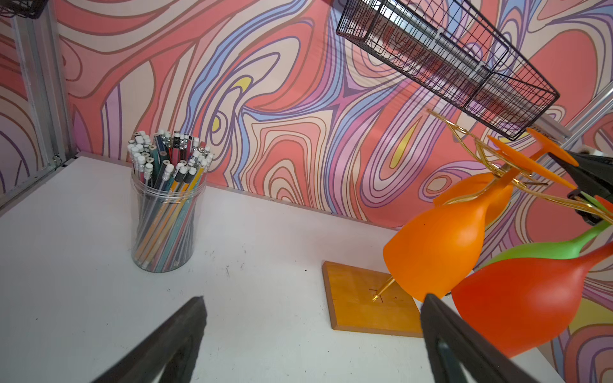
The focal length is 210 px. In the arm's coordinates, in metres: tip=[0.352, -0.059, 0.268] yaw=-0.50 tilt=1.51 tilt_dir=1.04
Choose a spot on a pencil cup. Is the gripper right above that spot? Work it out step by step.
Pencil cup: pixel (164, 212)
Where the gripper would land: below the picture
Gap right in the picture: about -0.134 m
Gap up in the picture: about 0.166 m
Picture right, in the arm's axes = (cos(yaw), sin(yaw)) = (cos(-0.50), sin(-0.50)) = (0.878, -0.479)
Picture up, in the arm's axes = (-sin(yaw), cos(yaw)) = (0.479, 0.878)
Move = gap right * picture right + gap up * picture up = -0.134 * (0.878, -0.479) + 0.166 * (0.479, 0.878) = (-0.038, 0.210) m
New position = tip + move = (0.352, -0.059) + (-0.038, 0.210) = (0.314, 0.151) m
Distance to move = sqrt((-0.038)^2 + 0.210^2) = 0.213 m
Lined up (within 0.02 m)? 0.213 >= 0.02, so no
